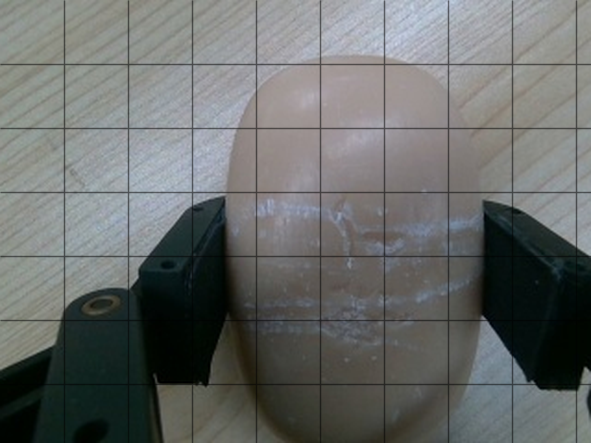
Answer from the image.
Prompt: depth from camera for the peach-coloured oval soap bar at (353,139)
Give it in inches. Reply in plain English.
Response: Roughly 2.9 inches.

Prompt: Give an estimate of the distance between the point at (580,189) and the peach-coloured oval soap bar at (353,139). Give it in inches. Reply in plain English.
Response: It's about 2.8 inches.

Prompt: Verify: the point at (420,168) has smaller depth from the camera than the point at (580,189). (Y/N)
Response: Y

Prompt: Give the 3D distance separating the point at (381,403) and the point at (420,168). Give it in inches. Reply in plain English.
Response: About 1.7 inches, straight-line.

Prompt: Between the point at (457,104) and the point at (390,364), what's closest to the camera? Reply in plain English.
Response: The point at (390,364), it seems.

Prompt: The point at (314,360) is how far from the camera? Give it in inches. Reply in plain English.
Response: Roughly 2.9 inches from the viewpoint.

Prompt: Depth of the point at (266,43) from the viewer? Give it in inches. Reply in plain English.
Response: Maybe 4.1 inches.

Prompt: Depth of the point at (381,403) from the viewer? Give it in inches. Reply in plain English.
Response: Depth: 2.9 inches.

